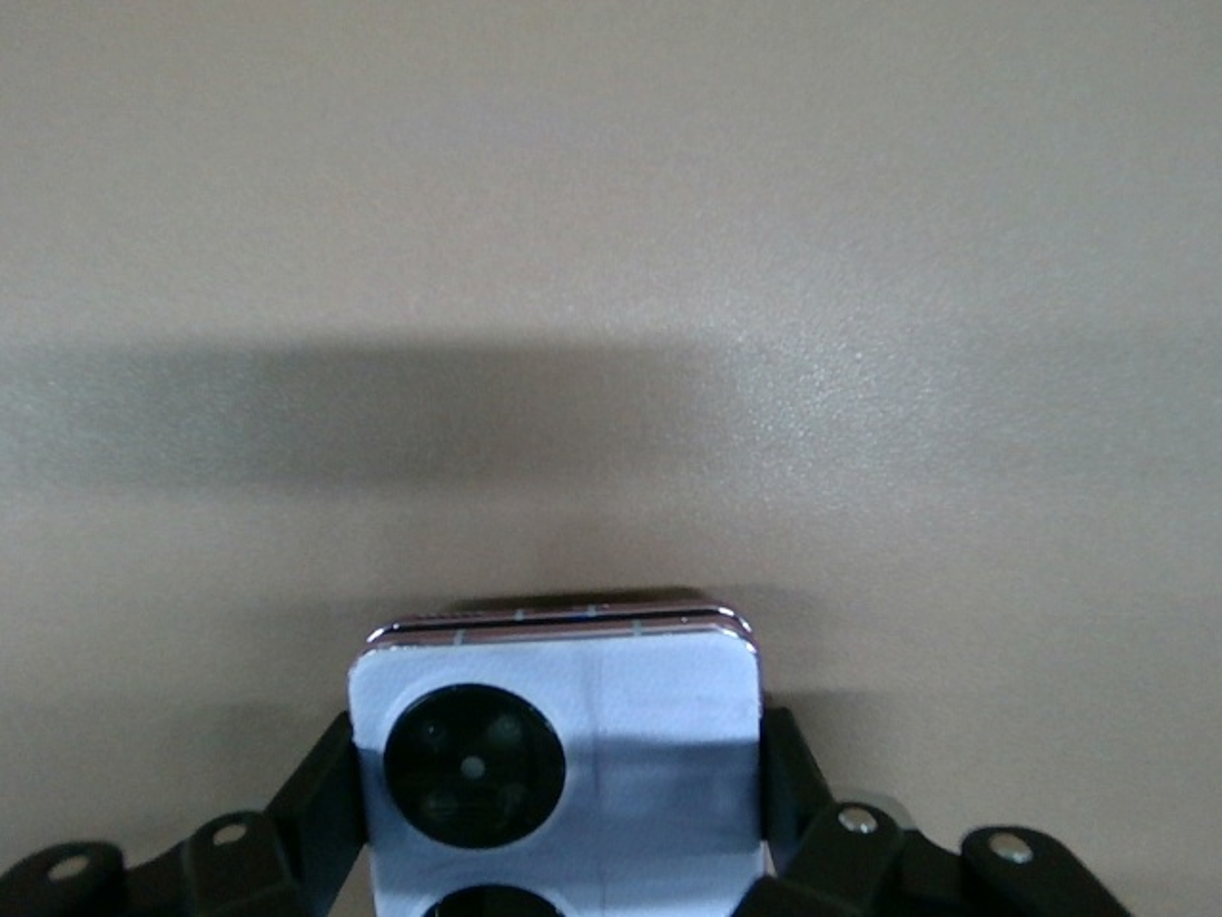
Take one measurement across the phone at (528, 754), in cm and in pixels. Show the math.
Actual size: about 7.1 cm
Endpoints: (362, 757), (759, 752)
Apparent size = sqrt((759 - 362)^2 + (757 - 752)^2) = 397 px
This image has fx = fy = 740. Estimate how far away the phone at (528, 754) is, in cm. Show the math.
Distance from the camera = focal length * actual size / apparent size = 740 * 7.1 / 397 = 13.2 cm
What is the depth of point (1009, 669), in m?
0.155
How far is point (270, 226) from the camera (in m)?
0.148
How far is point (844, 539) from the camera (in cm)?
15.3
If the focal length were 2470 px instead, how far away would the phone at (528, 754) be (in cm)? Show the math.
Distance from the camera = focal length * actual size / apparent size = 2470 * 7.1 / 397 = 44.2 cm
